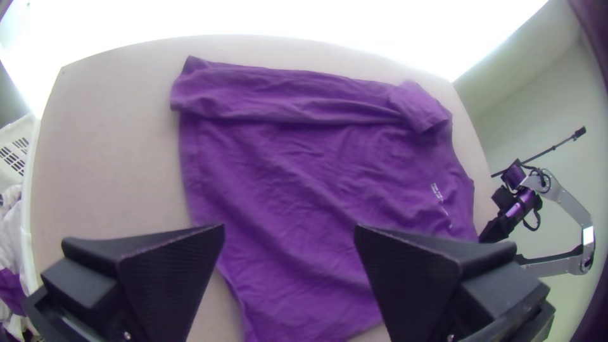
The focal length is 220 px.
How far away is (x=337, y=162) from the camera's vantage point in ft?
1.073

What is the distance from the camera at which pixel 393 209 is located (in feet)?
1.077

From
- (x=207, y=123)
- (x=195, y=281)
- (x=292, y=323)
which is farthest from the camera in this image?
(x=207, y=123)

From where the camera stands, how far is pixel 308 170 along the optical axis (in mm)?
307

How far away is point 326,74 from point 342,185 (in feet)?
0.698

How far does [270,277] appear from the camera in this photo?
243mm

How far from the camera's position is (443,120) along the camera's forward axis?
0.386m

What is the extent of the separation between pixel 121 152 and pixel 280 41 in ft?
1.195

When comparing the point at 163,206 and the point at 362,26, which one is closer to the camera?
the point at 163,206

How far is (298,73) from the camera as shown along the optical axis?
13.88 inches

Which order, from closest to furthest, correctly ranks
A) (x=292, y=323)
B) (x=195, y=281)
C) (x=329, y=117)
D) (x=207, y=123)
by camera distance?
(x=195, y=281), (x=292, y=323), (x=207, y=123), (x=329, y=117)

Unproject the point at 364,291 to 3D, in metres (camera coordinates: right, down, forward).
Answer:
(0.106, 0.162, 0.262)

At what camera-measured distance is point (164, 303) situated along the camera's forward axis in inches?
2.14

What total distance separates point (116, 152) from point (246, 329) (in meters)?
0.289

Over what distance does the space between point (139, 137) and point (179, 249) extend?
26.6 cm

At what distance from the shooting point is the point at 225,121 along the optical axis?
0.292 m

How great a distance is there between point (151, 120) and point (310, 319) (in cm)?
34.9

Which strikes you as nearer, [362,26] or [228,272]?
[228,272]

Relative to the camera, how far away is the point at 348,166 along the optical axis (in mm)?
331

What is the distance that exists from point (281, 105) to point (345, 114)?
4.48 inches

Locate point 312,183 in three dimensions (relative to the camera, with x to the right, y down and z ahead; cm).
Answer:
(3.3, 1.2, 29.7)

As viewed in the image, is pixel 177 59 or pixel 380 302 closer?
pixel 380 302

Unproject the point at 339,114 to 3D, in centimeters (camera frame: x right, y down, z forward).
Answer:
(8.5, -10.1, 34.9)
